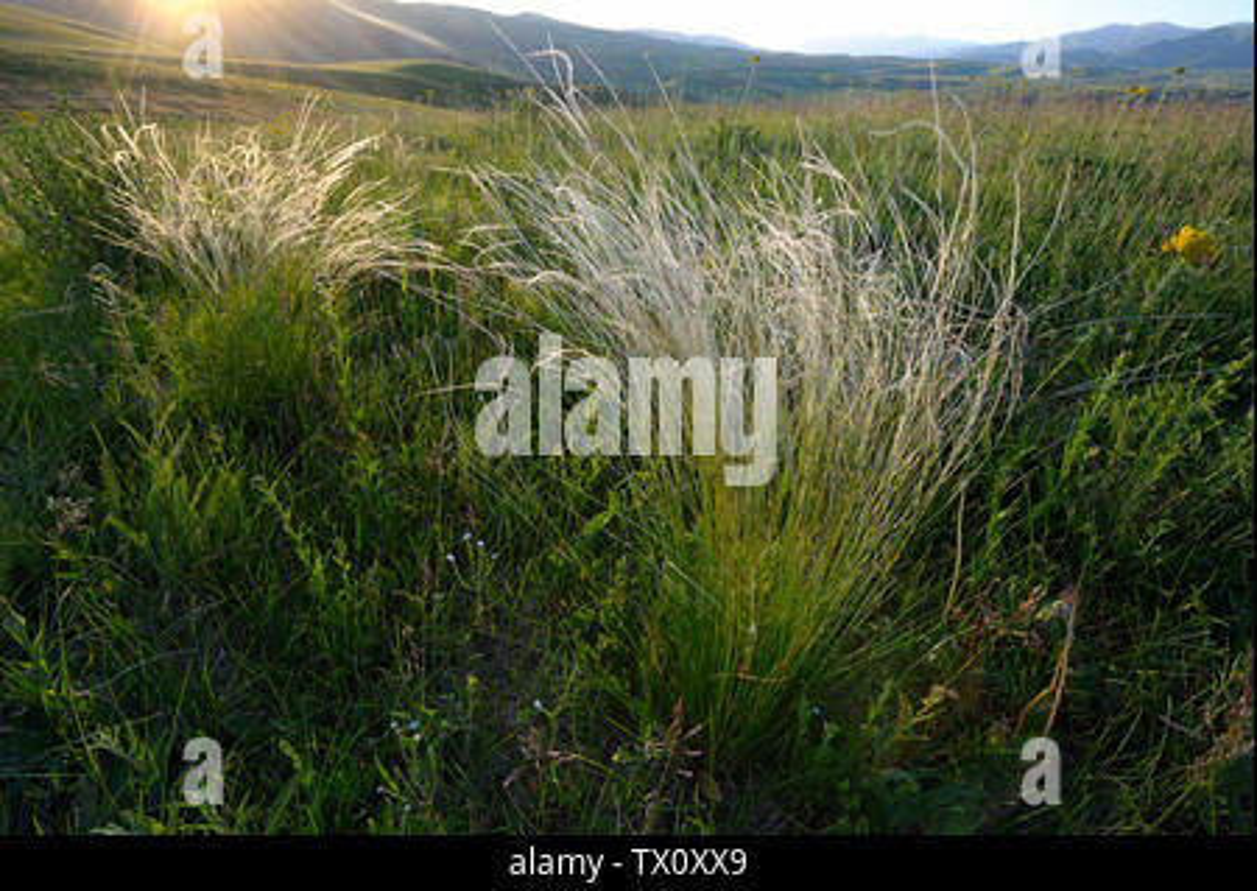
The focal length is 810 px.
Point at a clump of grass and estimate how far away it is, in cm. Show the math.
Position in the image: (842, 389)
Opposite edges: (685, 143), (847, 691)
Size in pixels = sqrt((847 - 685)^2 + (691 - 143)^2) = 571 px
True size ≈ 55.0 cm
Distance = focal length * true size / size in pixels = 810 * 55.0 / 571 = 78.0 cm
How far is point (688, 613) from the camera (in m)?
0.632
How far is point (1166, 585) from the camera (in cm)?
73.8
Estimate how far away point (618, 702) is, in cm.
66.7
